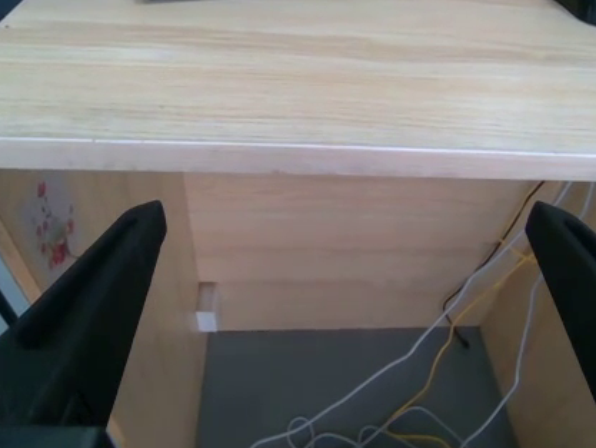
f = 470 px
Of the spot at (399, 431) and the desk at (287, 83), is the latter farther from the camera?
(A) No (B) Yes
A

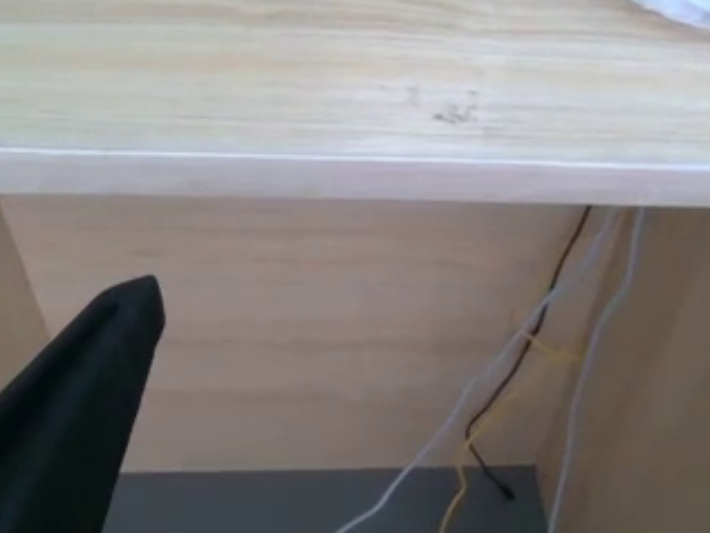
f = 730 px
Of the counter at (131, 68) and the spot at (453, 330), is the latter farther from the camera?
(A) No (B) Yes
B

